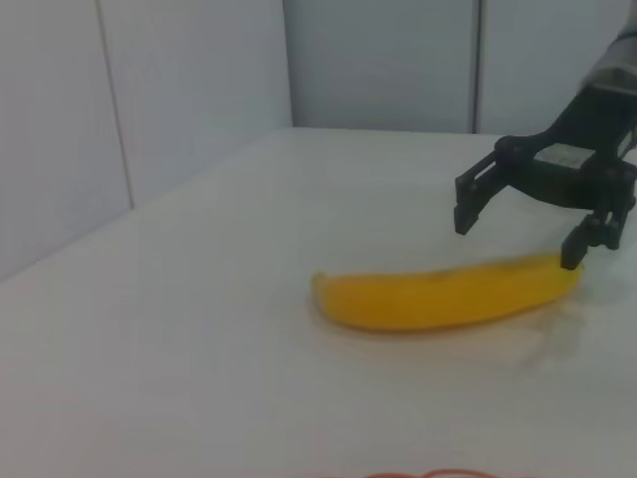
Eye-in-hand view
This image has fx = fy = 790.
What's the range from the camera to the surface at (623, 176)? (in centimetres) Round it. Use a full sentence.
The picture puts the surface at (623, 176) at a depth of 51 centimeters.
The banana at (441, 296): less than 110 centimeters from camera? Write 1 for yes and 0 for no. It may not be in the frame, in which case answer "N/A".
1
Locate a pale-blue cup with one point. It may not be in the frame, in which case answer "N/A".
N/A
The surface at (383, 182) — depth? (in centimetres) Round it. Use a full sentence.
The distance from the camera to the surface at (383, 182) is 82 centimeters.
